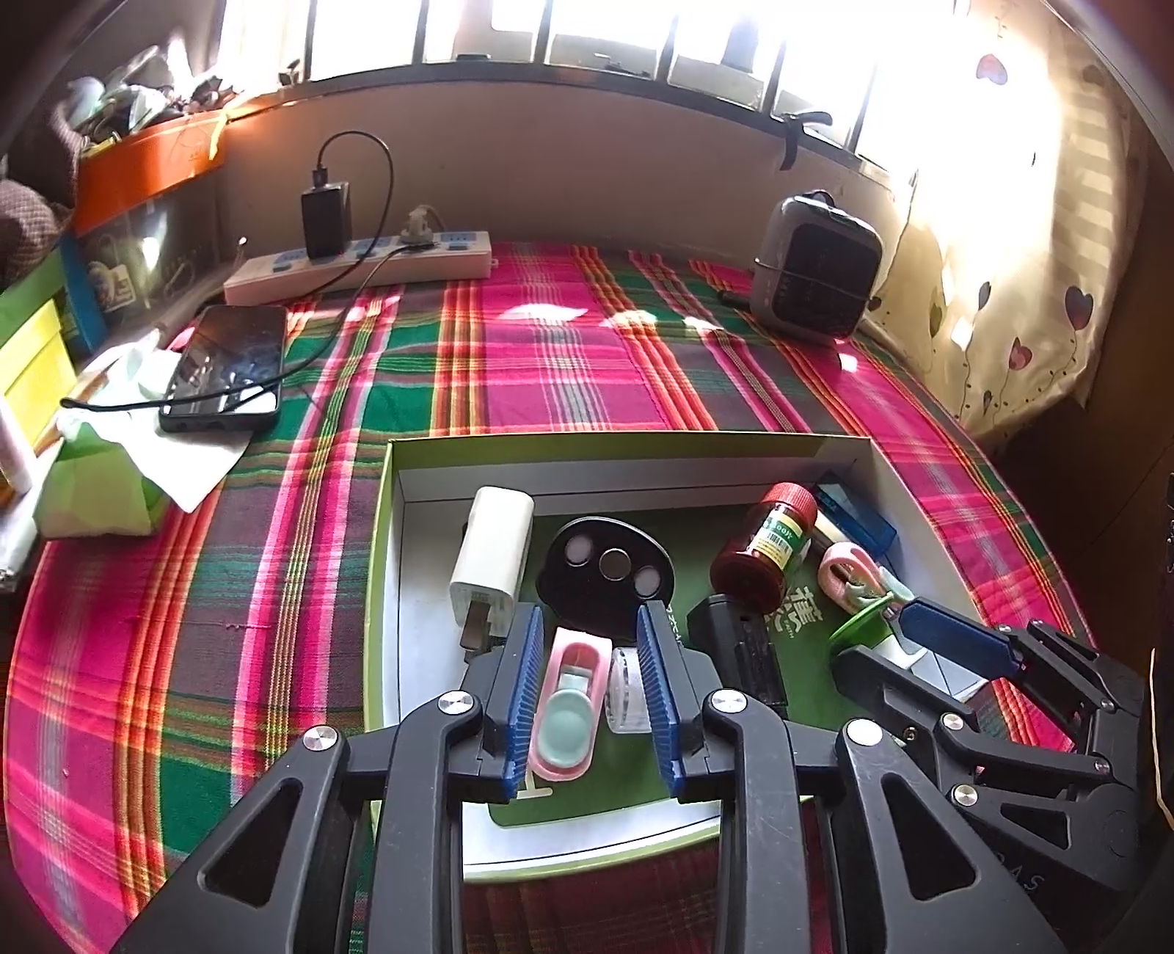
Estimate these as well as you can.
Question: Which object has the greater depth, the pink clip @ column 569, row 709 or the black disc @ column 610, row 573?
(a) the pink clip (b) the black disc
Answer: b

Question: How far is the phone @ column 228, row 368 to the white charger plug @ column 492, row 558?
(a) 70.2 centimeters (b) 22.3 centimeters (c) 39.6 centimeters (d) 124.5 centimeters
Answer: b

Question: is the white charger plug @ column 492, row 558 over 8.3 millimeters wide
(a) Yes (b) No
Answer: a

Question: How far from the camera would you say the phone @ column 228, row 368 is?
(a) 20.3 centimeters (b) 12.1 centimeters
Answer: a

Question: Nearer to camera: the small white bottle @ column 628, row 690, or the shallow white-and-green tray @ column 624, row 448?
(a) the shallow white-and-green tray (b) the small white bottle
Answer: b

